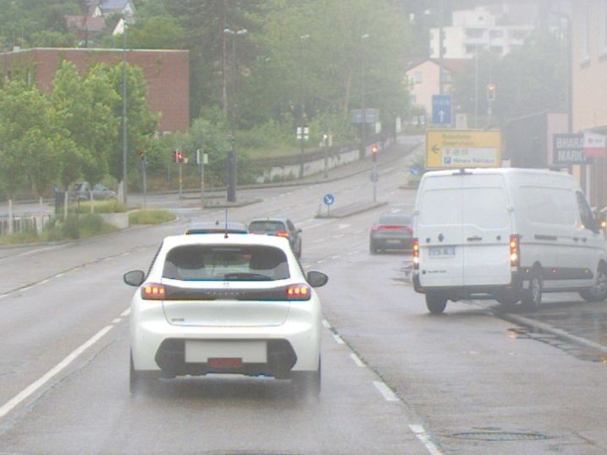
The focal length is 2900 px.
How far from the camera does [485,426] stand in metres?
21.9

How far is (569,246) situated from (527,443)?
31251 mm

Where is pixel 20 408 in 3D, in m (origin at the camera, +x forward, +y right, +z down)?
(23.30, -2.27, 1.45)

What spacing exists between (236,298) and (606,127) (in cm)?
4116

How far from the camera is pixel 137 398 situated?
2438cm

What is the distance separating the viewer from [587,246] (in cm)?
5213

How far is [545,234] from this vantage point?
50091mm

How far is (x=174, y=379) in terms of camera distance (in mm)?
24423

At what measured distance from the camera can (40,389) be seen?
25.6 metres

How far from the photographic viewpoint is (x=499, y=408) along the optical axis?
79.1 ft

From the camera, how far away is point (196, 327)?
967 inches

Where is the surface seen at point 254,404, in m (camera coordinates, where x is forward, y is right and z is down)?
(24.72, -0.42, 1.50)

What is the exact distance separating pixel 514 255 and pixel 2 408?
2736 centimetres

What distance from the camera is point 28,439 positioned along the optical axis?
20.4 metres

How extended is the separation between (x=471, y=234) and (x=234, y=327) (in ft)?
85.2

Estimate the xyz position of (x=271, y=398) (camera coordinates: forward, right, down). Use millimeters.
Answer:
(24713, -275, 1449)
